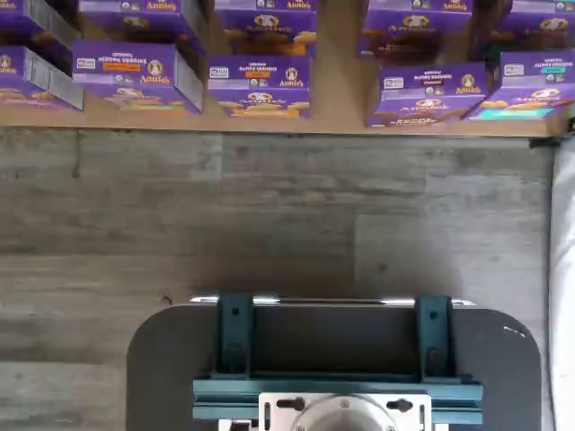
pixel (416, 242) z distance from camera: 97.5 cm.
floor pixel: (270, 206)
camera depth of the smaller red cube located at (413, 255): Not visible.
